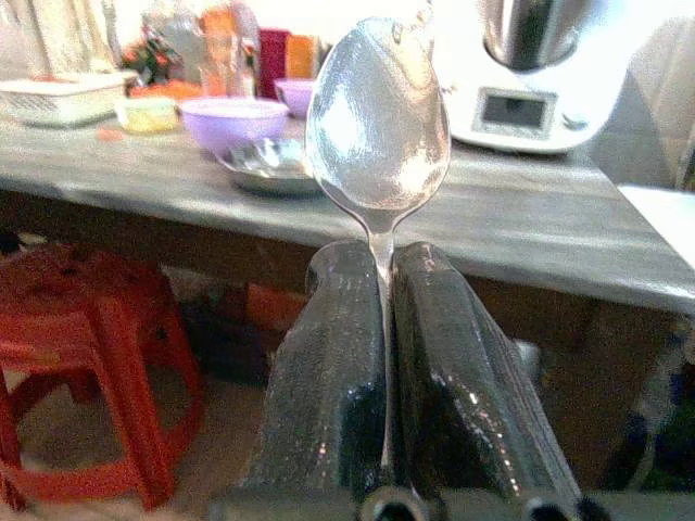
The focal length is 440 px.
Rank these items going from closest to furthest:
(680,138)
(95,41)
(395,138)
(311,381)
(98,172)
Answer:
(311,381) → (395,138) → (98,172) → (680,138) → (95,41)

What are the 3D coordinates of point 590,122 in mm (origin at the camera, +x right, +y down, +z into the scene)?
(359, -194, 646)

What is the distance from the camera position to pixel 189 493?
2.975 ft

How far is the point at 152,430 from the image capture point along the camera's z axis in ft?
2.68

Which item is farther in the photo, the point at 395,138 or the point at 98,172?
the point at 98,172

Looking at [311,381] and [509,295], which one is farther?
[509,295]

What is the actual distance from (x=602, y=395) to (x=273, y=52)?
0.87 metres

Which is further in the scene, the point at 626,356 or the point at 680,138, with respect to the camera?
the point at 680,138

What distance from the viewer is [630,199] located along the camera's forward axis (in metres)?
0.55

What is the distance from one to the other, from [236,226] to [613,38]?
2.131 feet

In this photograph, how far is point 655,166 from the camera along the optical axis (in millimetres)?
926

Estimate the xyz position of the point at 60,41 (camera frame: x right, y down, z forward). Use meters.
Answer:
(-0.731, -0.544, 1.132)

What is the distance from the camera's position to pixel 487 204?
480 mm

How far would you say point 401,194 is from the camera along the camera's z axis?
4.53 inches

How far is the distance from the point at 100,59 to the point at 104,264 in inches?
25.25

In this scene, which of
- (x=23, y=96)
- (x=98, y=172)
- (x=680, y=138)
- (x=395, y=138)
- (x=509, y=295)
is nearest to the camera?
(x=395, y=138)

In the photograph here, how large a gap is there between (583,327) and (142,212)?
425mm

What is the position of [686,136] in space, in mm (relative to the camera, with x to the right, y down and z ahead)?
(688, -237, 887)

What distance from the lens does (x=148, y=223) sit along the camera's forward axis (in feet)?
1.55

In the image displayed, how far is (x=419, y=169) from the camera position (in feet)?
0.38

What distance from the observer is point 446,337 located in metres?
0.06

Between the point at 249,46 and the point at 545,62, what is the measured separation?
0.59 metres

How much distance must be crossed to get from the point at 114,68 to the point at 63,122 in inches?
21.86
